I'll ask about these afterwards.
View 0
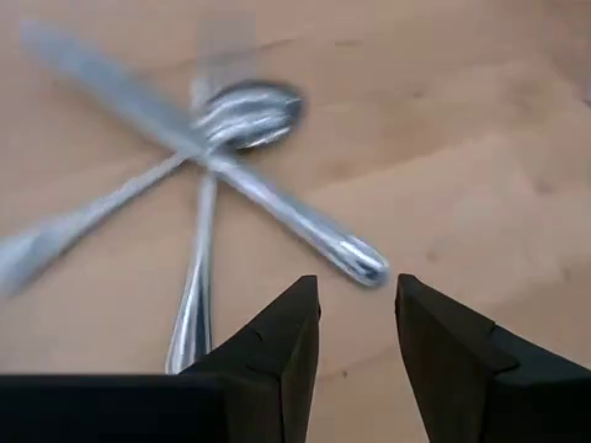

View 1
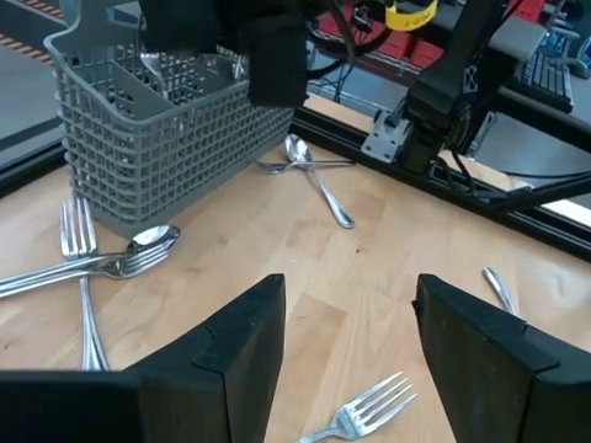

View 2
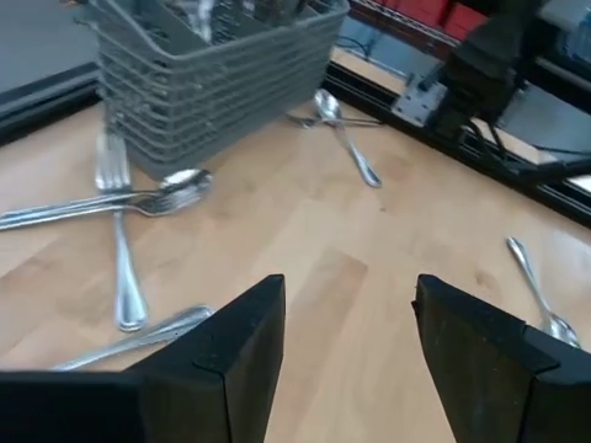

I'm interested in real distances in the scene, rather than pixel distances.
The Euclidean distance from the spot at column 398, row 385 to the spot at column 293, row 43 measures 0.367 m.
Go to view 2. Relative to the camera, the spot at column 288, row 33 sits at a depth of 0.428 m.
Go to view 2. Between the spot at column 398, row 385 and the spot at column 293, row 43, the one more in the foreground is the spot at column 398, row 385.
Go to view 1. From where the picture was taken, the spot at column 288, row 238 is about 0.457 m away.
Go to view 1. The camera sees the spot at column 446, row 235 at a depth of 0.534 m.
